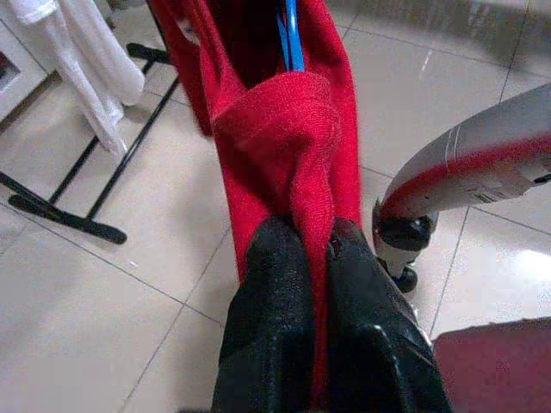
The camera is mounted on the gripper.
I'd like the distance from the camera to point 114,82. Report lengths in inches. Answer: approx. 34.9 in
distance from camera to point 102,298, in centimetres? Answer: approx. 86.0 cm
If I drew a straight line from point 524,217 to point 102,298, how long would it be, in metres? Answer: approx. 1.075 m
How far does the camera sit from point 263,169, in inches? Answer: approx. 3.4 in
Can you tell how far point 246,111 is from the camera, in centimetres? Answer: approx. 7.9 cm
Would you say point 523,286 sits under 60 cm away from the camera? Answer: nope
